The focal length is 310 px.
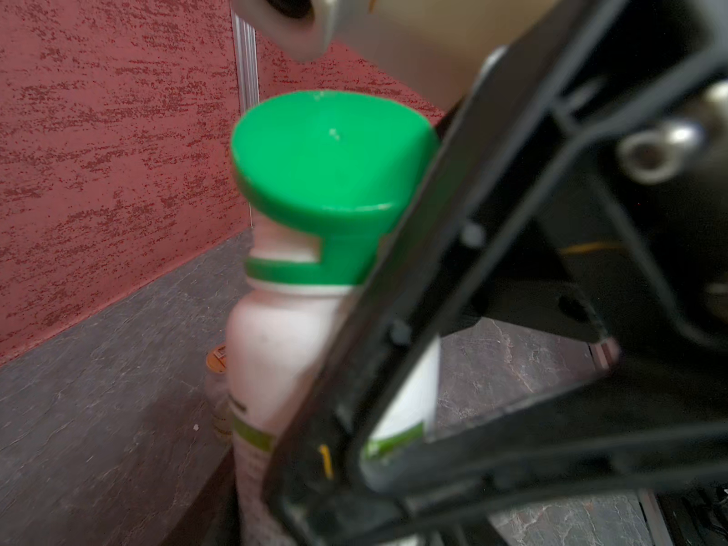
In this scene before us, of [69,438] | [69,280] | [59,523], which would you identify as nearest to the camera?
[59,523]

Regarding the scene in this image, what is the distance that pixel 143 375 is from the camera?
0.365m

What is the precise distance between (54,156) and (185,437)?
0.388m

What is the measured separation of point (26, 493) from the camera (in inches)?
9.76

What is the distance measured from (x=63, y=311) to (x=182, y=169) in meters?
0.302

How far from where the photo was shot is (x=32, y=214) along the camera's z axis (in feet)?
1.186

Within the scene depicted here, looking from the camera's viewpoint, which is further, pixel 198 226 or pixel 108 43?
pixel 198 226

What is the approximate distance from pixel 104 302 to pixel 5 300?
5.05 inches

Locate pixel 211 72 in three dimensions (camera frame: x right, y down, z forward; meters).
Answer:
(-0.305, -0.372, 0.579)

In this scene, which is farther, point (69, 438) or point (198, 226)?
point (198, 226)

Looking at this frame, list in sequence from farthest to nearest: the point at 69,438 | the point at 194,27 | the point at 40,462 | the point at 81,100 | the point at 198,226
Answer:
the point at 198,226 > the point at 194,27 > the point at 81,100 > the point at 69,438 > the point at 40,462

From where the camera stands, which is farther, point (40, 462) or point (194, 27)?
point (194, 27)

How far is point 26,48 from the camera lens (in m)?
0.320

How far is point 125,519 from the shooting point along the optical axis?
0.246 metres

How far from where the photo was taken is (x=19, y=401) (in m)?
0.314

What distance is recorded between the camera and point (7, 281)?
352 millimetres

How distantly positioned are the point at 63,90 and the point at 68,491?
0.444m

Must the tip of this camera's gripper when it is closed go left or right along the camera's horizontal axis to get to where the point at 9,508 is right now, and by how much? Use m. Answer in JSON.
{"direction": "left", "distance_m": 0.299}

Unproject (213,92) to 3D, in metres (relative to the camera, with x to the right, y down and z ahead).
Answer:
(-0.308, -0.343, 0.593)

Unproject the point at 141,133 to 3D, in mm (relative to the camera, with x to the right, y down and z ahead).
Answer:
(-371, -216, 472)

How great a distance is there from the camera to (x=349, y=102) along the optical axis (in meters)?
0.061

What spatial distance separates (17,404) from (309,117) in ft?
1.615

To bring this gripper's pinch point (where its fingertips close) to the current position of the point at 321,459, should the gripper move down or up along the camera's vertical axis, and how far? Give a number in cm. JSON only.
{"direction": "up", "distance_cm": 2.2}

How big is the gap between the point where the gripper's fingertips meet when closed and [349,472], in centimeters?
4.9

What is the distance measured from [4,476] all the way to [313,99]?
0.437 metres

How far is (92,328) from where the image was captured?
16.43 inches

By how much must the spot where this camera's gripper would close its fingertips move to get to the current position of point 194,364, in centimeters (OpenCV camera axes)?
(-21.6, 6.4, 29.6)
